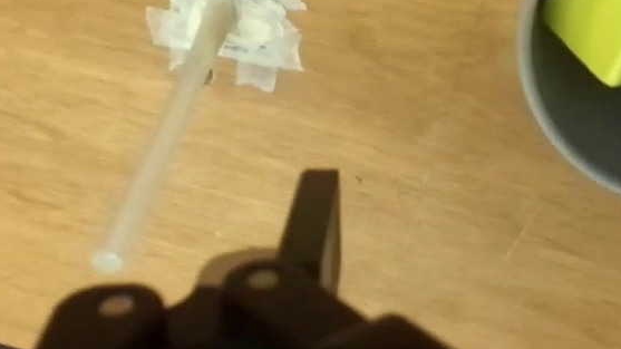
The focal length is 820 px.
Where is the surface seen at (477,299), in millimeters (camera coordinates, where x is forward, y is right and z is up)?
(292, 60, -45)

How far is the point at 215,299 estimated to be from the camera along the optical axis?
0.12m

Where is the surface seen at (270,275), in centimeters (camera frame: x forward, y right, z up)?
(11.8, -0.5, -1.4)

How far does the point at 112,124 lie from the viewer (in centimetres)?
28.4

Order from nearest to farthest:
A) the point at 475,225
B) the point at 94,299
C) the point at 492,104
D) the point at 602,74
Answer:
the point at 94,299 < the point at 602,74 < the point at 492,104 < the point at 475,225

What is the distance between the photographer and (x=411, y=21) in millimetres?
239

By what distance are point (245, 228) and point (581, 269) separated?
0.387 ft

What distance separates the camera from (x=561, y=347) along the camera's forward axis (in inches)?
11.64

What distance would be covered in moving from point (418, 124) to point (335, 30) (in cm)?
4.0

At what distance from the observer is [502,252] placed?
0.912 ft

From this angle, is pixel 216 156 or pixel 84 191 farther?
pixel 84 191

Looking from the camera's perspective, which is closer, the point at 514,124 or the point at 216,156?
the point at 514,124

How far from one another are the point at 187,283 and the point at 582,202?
0.15 m

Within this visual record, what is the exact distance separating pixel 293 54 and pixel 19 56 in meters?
0.09

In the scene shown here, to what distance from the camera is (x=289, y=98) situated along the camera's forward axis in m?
0.26

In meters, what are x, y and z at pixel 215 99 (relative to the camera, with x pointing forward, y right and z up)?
(0.270, -0.030, 0.025)

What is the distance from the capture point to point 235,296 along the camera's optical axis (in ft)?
0.38

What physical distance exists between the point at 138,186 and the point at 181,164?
94 mm

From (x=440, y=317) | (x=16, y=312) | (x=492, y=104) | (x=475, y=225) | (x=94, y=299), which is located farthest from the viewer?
(x=16, y=312)

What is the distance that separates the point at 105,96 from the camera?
0.28m

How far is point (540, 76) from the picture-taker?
18.3 cm

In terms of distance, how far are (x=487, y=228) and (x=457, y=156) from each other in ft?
0.10

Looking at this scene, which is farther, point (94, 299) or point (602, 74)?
point (602, 74)
